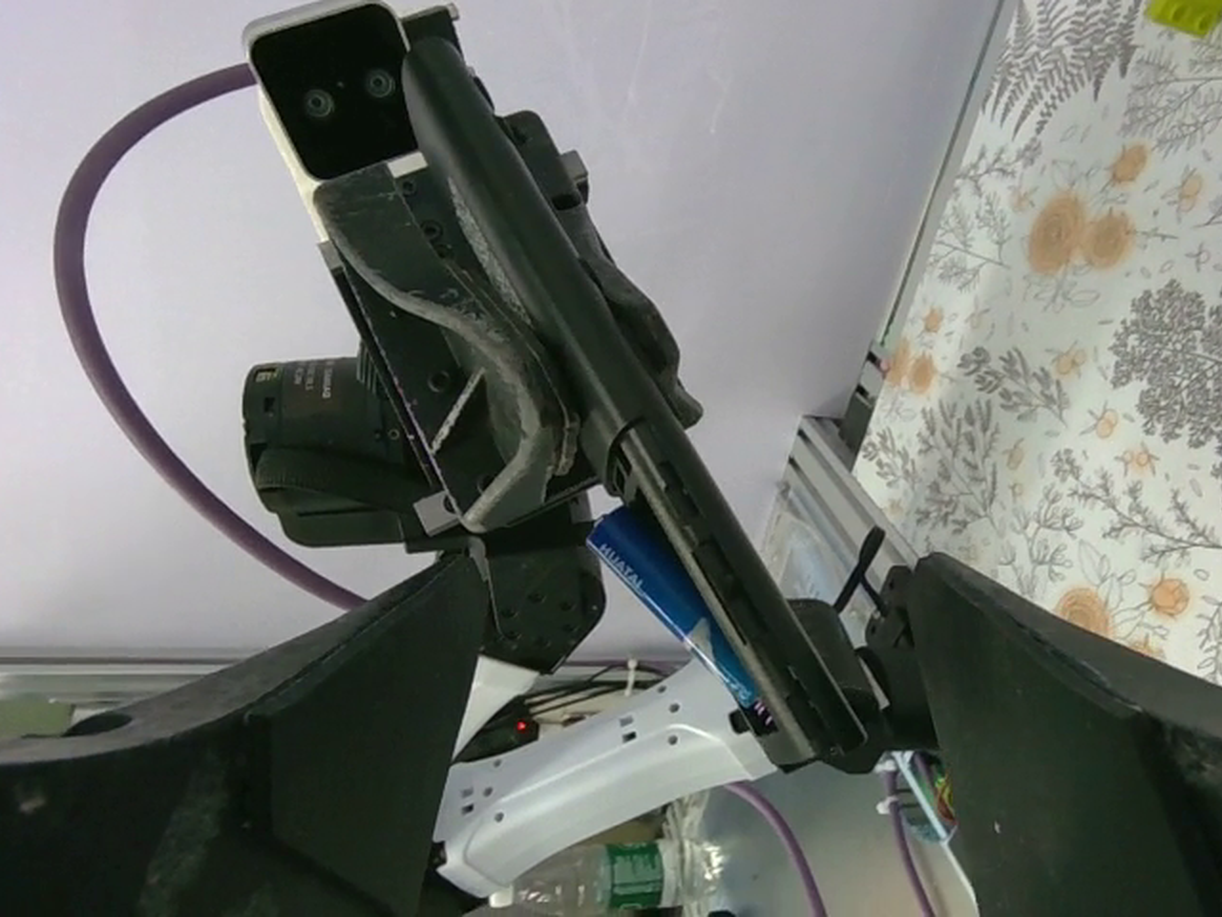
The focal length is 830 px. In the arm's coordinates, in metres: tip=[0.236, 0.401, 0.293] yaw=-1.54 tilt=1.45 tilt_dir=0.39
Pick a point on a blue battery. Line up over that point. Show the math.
Blue battery: pixel (657, 574)
Where the gripper would land: (696, 569)
Error right in the picture ≈ 0.001 m
Error up in the picture ≈ -0.001 m
Picture right, in the arm's axes = (cos(yaw), sin(yaw)) = (cos(-1.54), sin(-1.54)) = (0.031, -1.000)
Picture up, in the arm's axes = (-sin(yaw), cos(yaw)) = (1.000, 0.031)
Move = error right · picture right + error up · picture up = 0.001 · (0.031, -1.000) + (-0.001) · (1.000, 0.031) = (-0.001, -0.001) m
Target = tip + move = (0.236, 0.401) + (-0.001, -0.001) = (0.235, 0.400) m
Distance to move = √((-0.001)² + (-0.001)²) = 0.001 m
Lined up to begin with (within 0.02 m)? 0.001 < 0.02, so yes
